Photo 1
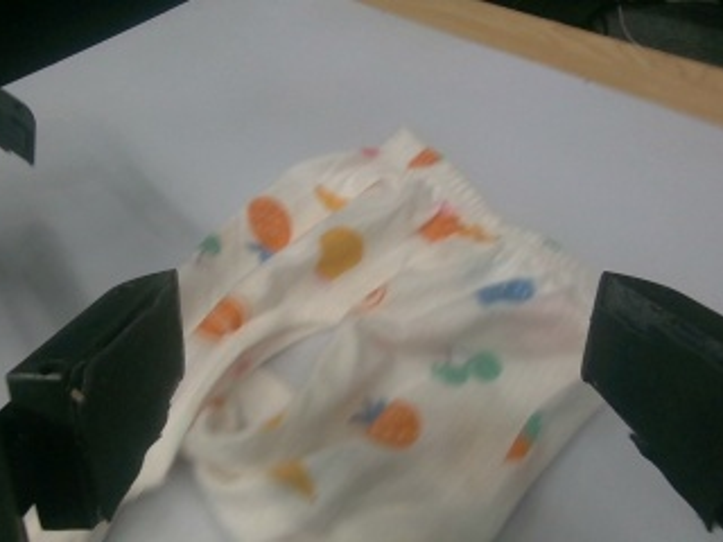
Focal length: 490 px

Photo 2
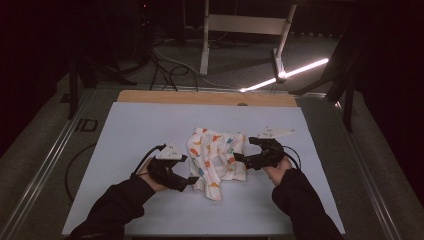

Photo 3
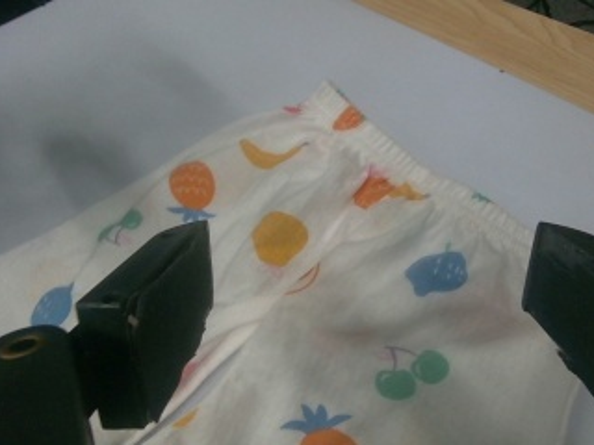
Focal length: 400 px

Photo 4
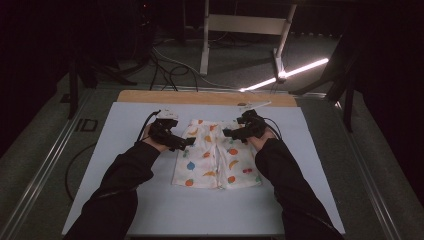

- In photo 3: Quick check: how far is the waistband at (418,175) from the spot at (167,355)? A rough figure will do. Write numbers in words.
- One hundred seventy-five millimetres
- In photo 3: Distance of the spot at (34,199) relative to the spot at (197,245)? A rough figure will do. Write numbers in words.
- Two hundred thirty-four millimetres
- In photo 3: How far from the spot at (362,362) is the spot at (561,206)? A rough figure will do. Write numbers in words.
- One hundred twenty-six millimetres
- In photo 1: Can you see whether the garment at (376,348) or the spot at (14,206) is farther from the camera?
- The spot at (14,206)
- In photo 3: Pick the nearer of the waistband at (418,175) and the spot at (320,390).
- The spot at (320,390)
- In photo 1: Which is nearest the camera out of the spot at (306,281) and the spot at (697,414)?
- The spot at (697,414)
